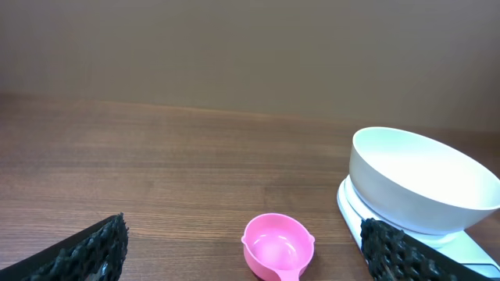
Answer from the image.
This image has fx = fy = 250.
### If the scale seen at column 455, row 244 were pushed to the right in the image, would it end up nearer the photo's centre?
No

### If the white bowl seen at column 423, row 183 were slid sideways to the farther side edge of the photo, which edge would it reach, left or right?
Left

